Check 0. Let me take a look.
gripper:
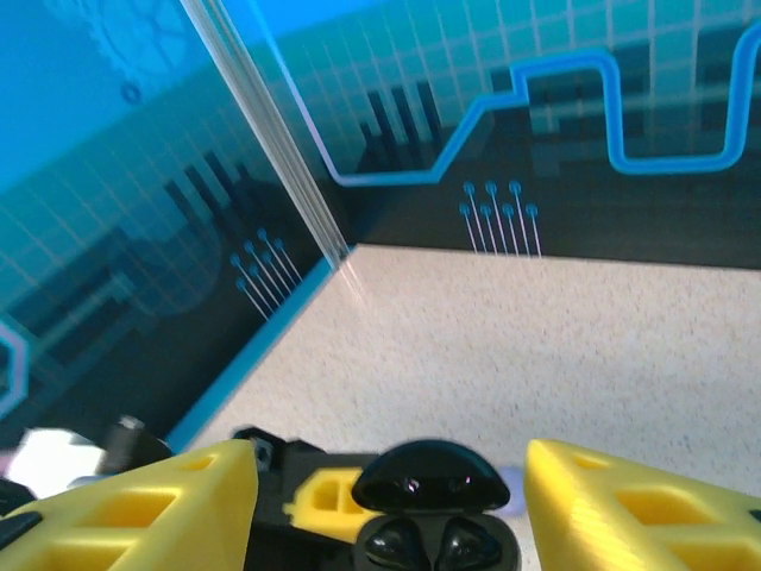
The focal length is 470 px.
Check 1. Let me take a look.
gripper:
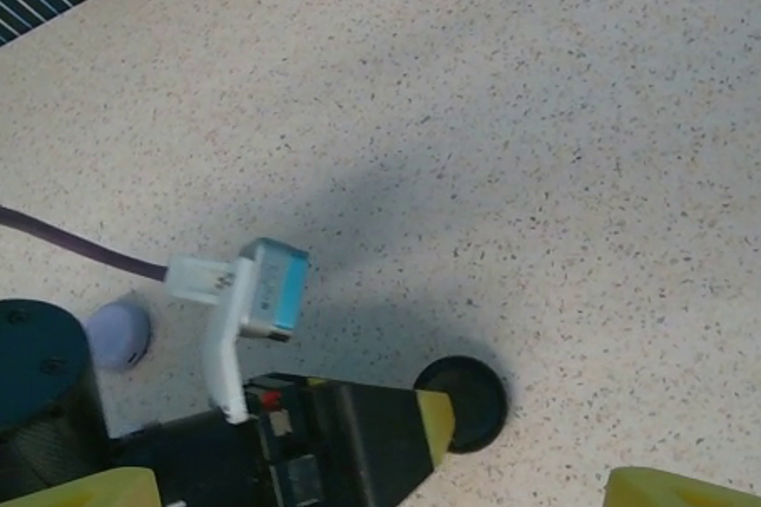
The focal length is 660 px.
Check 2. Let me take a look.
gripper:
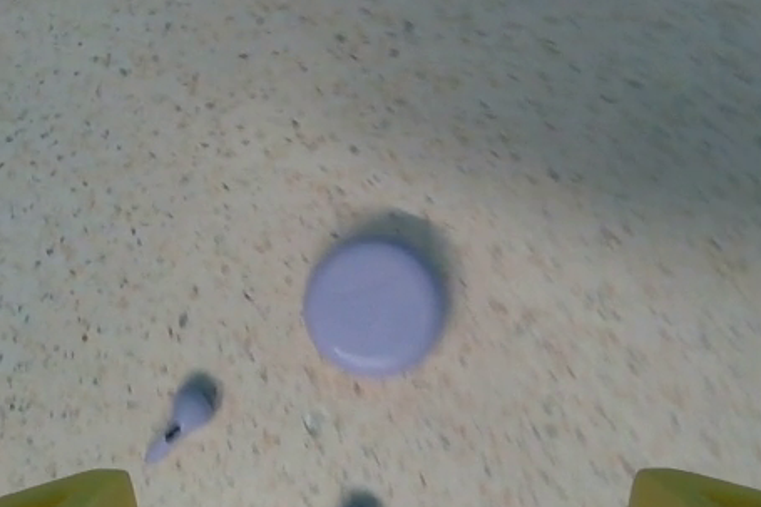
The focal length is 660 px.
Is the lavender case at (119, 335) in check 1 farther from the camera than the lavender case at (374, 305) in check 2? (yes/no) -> yes
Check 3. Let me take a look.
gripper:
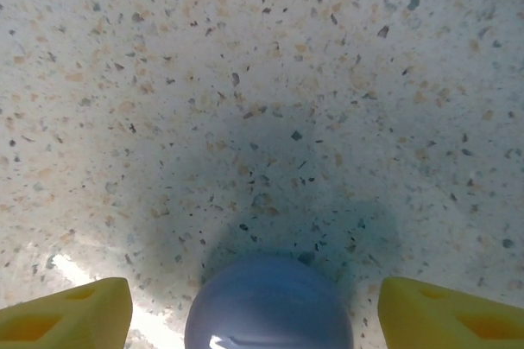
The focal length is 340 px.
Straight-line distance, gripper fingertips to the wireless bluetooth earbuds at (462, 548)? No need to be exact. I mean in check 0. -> 6 cm
